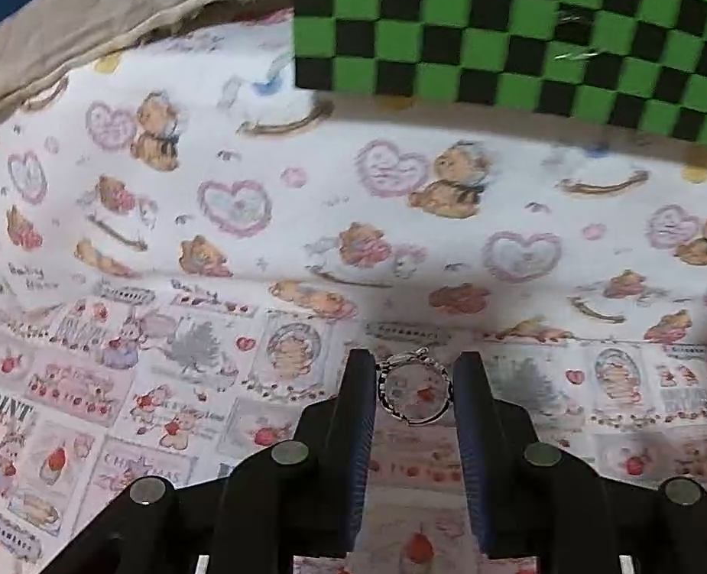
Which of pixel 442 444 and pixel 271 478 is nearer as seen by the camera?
pixel 271 478

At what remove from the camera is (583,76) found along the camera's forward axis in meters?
0.12

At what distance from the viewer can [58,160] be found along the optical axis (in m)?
0.20

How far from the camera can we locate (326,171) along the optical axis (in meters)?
0.19

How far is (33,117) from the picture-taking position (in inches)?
7.45

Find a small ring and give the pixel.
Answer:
(413, 396)

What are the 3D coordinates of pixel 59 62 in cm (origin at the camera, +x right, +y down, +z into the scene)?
(-14.2, -9.9, 17.0)

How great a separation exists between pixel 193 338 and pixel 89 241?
0.09 metres

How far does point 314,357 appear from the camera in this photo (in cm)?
23.9

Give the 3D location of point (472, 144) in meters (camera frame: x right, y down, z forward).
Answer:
(0.045, -0.055, 0.170)

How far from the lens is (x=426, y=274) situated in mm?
222

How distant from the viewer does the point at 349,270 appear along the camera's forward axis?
225 millimetres

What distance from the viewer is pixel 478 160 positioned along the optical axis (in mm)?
174

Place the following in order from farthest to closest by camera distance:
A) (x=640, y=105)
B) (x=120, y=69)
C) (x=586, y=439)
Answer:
(x=586, y=439) → (x=120, y=69) → (x=640, y=105)

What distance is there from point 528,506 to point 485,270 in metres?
0.16

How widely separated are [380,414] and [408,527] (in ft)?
0.19

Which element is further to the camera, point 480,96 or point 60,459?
point 60,459

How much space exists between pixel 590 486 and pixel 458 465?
14.1 centimetres
